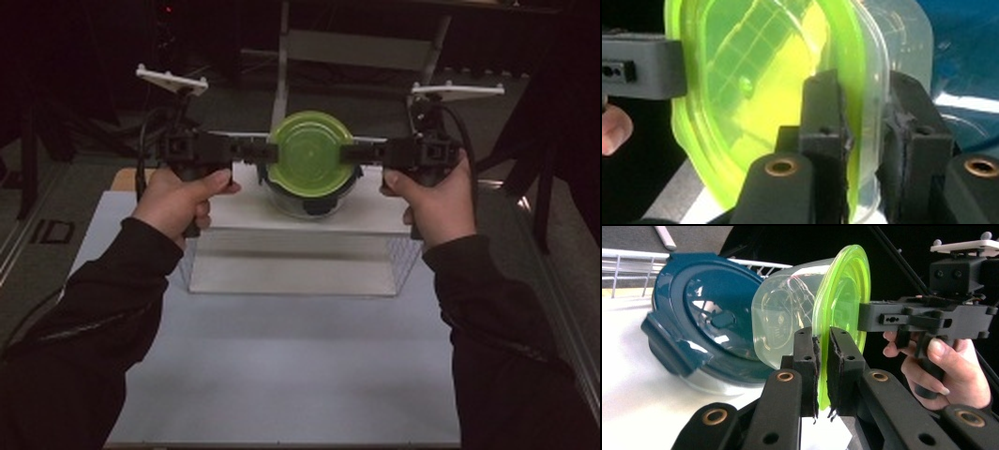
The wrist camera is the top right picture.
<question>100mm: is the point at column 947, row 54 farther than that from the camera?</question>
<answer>Yes.</answer>
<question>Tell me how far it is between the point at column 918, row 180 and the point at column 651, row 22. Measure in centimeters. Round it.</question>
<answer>119cm.</answer>
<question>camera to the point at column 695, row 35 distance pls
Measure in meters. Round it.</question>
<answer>0.16m.</answer>
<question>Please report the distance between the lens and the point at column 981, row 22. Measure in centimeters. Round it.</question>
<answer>20cm.</answer>
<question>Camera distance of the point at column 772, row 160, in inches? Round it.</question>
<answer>3in.</answer>
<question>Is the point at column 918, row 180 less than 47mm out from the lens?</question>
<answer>No.</answer>
